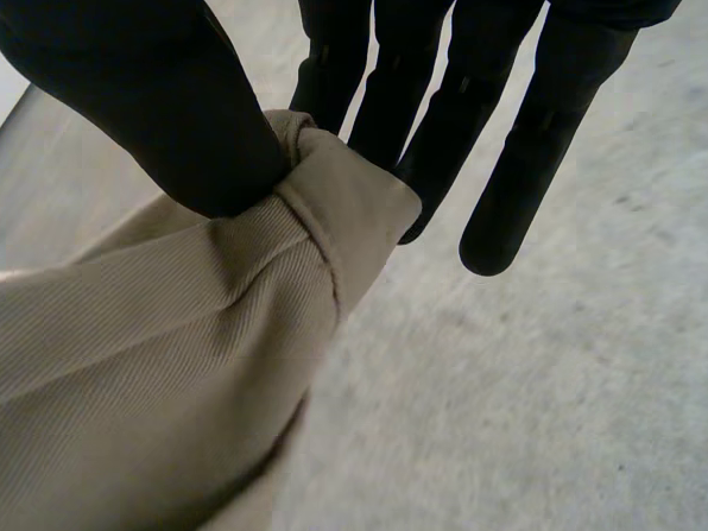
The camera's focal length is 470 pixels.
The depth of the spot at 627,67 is 78 centimetres.
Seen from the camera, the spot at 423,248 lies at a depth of 73 centimetres.
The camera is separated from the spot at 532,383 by 67 centimetres.
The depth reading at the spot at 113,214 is 78 centimetres.
